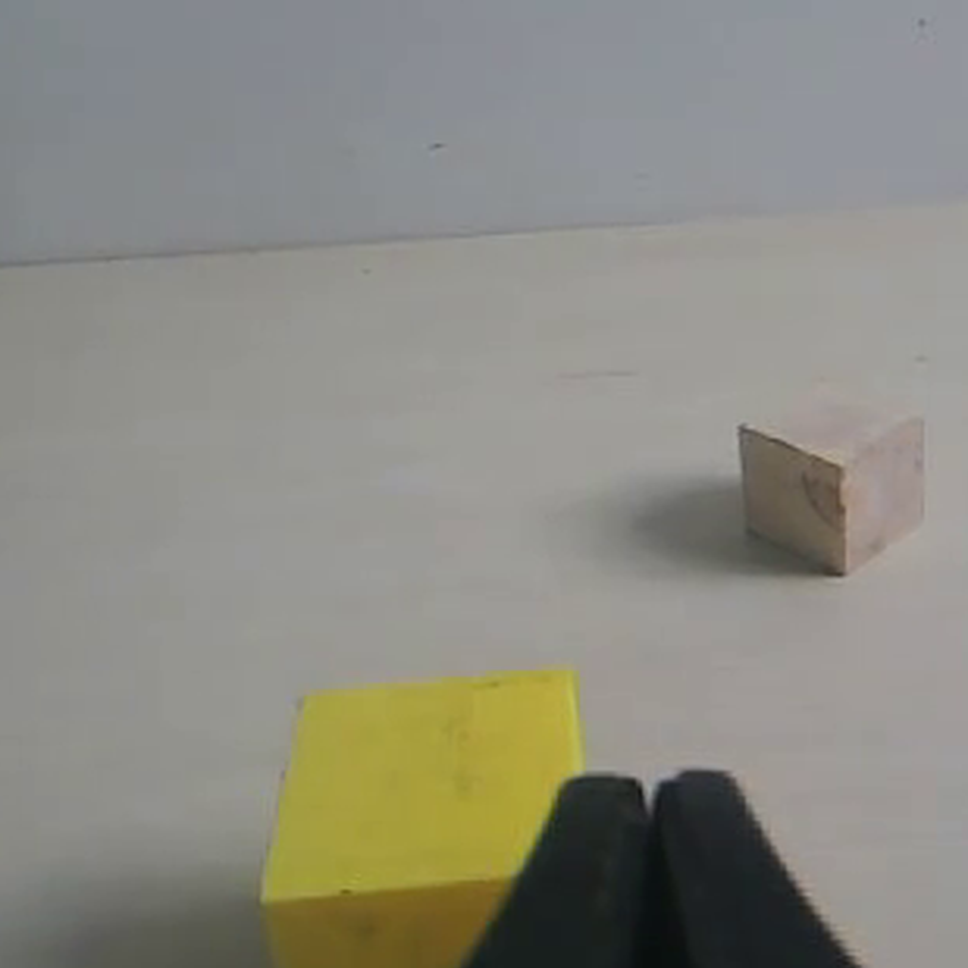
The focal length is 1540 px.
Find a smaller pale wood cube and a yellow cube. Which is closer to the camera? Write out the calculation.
Smaller pale wood cube: pixel (834, 471), depth ≈ 43.8 cm
Yellow cube: pixel (424, 784), depth ≈ 31.0 cm
Comparison: 31.0 < 43.8
Closer to the camera: yellow cube
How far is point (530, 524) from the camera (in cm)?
49.5
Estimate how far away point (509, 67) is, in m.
0.66
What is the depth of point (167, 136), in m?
0.68
